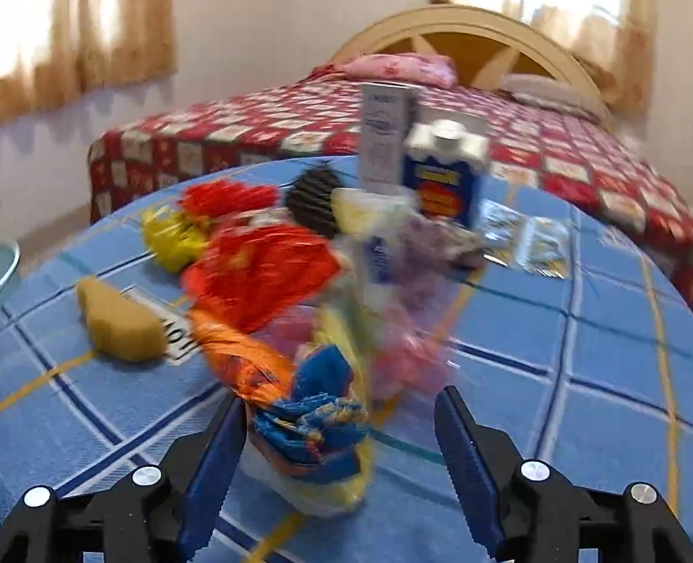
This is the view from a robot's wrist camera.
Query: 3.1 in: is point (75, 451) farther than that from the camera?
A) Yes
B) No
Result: A)
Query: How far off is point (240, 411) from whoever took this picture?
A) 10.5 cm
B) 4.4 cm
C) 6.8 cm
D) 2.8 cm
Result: A)
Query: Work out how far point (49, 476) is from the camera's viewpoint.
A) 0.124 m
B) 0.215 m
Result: A)
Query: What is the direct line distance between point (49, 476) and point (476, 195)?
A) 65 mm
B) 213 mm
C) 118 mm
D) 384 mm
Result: D)
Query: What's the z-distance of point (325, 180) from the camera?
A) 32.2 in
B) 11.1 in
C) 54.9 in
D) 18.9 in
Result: B)
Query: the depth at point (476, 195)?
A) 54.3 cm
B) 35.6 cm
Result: B)
